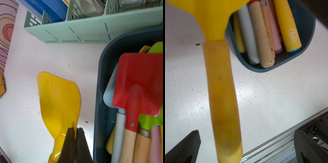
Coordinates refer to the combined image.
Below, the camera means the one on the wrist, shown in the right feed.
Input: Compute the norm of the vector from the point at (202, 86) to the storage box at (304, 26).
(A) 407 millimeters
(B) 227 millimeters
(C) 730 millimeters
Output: B
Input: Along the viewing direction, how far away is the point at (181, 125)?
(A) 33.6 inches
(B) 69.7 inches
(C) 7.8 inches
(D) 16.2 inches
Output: C
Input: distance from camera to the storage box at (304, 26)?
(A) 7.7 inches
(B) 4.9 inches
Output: A
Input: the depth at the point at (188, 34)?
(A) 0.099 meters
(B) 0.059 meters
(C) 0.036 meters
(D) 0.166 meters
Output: D
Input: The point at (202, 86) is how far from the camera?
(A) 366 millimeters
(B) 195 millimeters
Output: B
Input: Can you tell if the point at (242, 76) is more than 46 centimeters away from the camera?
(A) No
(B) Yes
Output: A
